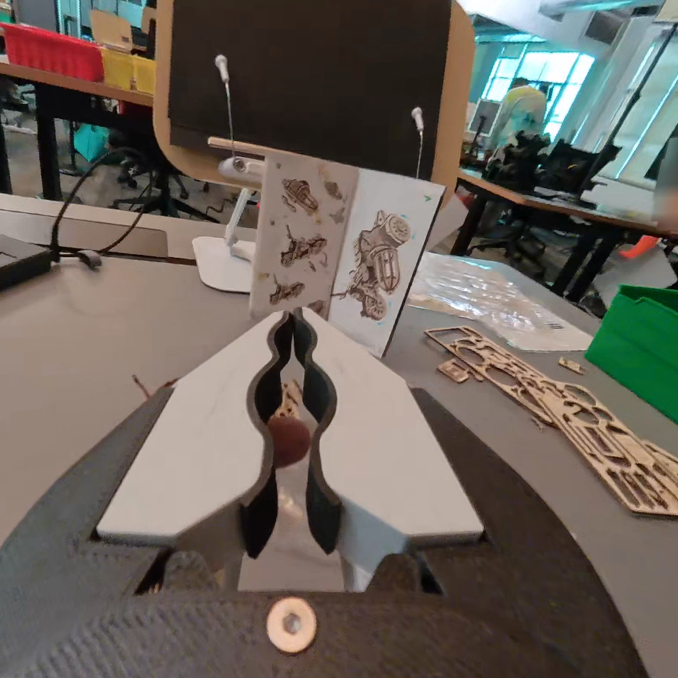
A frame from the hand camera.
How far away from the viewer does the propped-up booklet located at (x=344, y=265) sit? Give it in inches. 16.7
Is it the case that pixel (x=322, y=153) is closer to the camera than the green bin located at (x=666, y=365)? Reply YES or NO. YES
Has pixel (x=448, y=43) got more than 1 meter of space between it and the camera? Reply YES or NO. NO
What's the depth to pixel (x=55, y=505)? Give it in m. 0.063
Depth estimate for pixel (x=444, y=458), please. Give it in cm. 7.9
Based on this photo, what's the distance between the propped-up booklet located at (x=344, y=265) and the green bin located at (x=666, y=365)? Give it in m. 0.378
